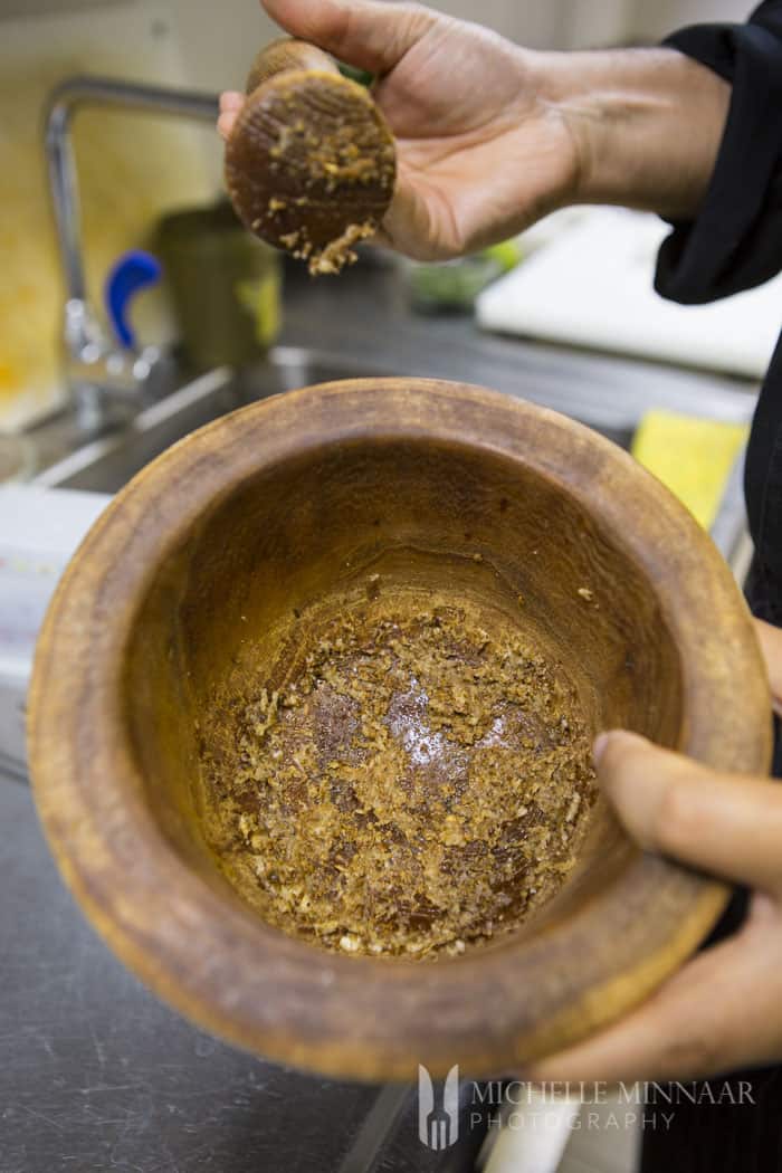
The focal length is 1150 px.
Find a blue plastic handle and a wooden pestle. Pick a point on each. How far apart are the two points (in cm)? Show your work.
Blue plastic handle: at (126, 288), depth ≈ 71.8 cm
Wooden pestle: at (310, 156), depth ≈ 39.7 cm
Gap across the image ≈ 14.2 cm
Depth gap = 71.8 - 39.7 = 32.1 cm
Straight-line distance = √(gap across the image² + depth gap²) = √(14.2² + 32.1²) = 35.1 cm
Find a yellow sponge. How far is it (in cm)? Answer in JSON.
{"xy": [689, 456], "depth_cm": 74.4}
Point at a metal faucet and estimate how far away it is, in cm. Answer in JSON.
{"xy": [79, 320], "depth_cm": 74.8}
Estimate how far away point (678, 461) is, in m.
0.742
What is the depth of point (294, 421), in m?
0.421
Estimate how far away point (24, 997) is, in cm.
49.0
